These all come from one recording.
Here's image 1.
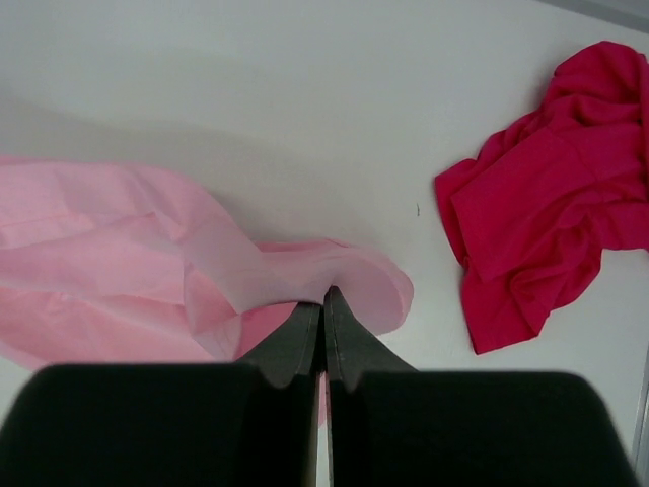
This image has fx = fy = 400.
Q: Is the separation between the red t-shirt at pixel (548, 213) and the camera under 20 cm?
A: no
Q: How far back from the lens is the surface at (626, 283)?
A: roughly 44.7 cm
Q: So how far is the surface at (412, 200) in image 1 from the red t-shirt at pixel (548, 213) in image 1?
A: roughly 13.5 cm
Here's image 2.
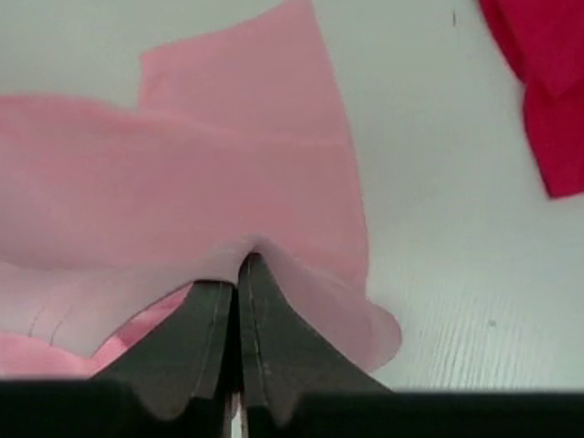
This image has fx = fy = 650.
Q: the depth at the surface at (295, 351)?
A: roughly 8.9 cm
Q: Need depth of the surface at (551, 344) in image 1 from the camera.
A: roughly 43.3 cm
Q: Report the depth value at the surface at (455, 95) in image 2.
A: roughly 51.5 cm
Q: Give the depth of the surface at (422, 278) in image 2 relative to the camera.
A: roughly 49.3 cm
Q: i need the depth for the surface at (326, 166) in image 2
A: roughly 51.6 cm
